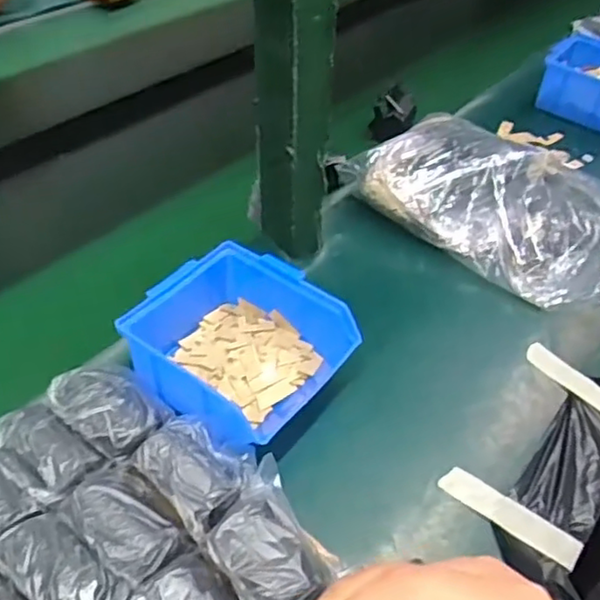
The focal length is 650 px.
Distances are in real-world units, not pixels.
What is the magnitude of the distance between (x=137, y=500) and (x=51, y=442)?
2.63 inches

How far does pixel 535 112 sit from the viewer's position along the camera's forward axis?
32.80 inches

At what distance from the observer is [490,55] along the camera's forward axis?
44.75 inches

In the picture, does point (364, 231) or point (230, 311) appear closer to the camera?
point (230, 311)

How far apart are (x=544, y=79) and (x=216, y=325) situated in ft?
1.84

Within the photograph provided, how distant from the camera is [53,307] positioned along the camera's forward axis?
0.56 meters

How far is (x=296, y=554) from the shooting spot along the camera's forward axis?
1.208 ft

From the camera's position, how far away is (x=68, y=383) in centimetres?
44.0

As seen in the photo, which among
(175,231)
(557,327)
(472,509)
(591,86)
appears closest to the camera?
(472,509)

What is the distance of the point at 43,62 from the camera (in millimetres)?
1052

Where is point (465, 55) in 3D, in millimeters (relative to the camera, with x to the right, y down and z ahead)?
(300, -444, 1181)

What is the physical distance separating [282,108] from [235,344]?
0.612 ft

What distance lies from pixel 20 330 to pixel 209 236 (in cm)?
18.7

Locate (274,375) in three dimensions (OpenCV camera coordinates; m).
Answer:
(-0.019, 0.057, 0.497)

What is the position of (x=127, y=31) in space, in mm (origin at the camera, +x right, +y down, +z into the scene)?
(-276, -430, 1059)

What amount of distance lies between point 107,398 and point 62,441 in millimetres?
39

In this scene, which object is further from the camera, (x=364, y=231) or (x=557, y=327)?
(x=364, y=231)

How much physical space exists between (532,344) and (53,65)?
880 mm

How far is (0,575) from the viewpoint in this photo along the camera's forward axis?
354 mm

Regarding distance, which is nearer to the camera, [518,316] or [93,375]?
[93,375]

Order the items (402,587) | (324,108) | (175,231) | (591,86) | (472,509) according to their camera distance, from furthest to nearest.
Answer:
1. (591,86)
2. (175,231)
3. (324,108)
4. (472,509)
5. (402,587)

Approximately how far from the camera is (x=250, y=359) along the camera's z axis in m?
0.51

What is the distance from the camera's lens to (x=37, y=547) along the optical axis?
0.36m
